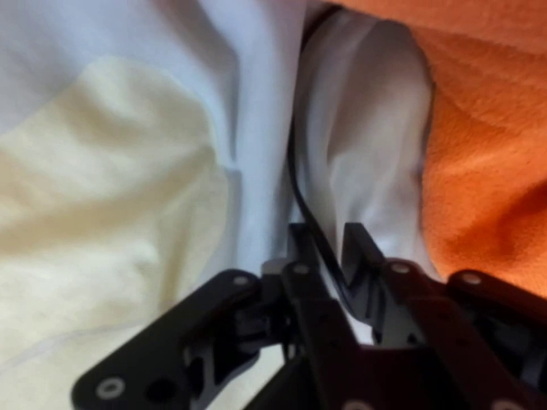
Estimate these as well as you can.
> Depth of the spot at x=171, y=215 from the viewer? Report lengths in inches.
6.6
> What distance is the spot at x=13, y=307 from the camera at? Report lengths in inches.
6.0
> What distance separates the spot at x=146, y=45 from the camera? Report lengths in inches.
5.9
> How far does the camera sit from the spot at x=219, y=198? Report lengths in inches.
6.8
